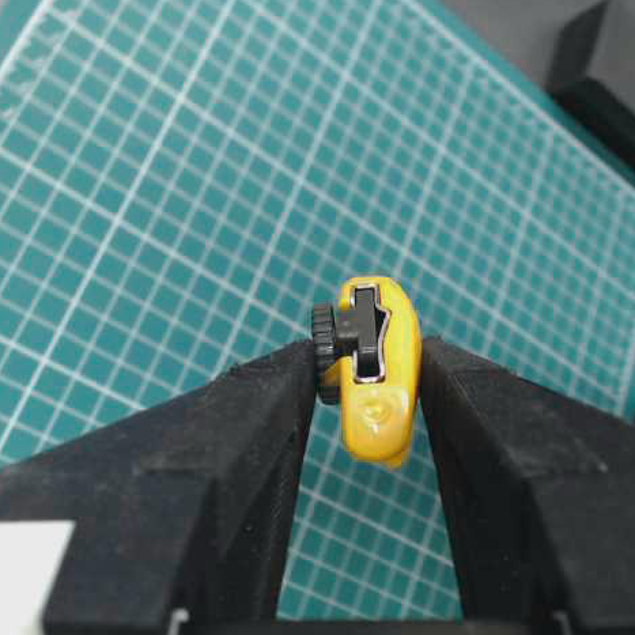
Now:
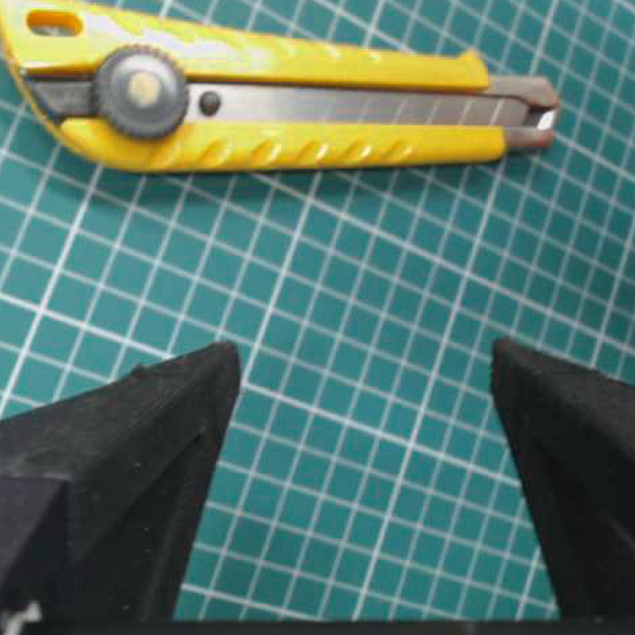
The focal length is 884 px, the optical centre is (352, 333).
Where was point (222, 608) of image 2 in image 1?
out of view
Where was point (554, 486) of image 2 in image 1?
on the gripper
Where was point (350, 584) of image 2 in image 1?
out of view
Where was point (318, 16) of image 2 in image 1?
[209, 289]
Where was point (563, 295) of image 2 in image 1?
[392, 514]
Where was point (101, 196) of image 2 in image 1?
[20, 427]
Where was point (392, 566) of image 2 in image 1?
out of view
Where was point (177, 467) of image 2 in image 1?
on the gripper
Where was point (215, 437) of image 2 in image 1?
on the gripper
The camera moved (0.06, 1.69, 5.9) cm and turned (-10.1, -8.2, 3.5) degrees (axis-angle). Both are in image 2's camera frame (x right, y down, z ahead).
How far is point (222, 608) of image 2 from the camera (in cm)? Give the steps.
Match in image 1: out of view, so can't triangulate
Depth by eye: about 20.9 cm
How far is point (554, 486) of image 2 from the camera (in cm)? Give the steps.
Match in image 1: it moves with the camera, so can't triangulate
Depth by eye: about 12.8 cm
